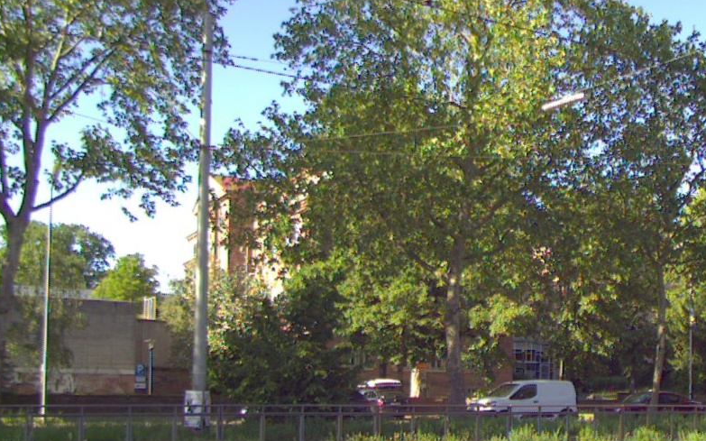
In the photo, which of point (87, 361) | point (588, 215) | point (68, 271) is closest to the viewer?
point (588, 215)

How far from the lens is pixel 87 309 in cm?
6070

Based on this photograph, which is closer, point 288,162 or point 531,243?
point 288,162

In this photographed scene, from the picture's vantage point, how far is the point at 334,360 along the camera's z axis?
25205mm

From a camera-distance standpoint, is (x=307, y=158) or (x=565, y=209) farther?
(x=565, y=209)

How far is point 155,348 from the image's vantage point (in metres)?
67.9

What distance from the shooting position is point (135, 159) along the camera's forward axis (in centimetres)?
2984

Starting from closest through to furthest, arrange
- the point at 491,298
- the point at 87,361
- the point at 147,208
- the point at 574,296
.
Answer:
1. the point at 147,208
2. the point at 491,298
3. the point at 574,296
4. the point at 87,361

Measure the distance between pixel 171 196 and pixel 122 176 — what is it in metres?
1.80

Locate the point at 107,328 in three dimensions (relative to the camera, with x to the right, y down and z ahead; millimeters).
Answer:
(-16175, 7056, 60991)

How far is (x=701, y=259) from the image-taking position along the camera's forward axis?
116ft

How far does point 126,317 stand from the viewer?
61579 millimetres

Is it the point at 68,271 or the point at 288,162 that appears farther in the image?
the point at 68,271

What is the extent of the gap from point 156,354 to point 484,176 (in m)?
44.7

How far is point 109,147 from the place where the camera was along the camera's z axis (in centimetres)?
2980

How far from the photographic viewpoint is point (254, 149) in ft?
95.5

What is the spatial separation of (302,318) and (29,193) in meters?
7.99

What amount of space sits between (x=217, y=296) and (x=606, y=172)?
62.8 ft

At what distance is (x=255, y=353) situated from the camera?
23.4m

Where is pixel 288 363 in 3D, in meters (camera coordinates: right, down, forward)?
(-1.67, 3.67, 23.68)

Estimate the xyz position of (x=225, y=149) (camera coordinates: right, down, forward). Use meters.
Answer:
(-3.81, -2.01, 28.49)

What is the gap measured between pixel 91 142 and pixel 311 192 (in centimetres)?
734

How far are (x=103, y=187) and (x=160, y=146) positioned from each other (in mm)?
2346
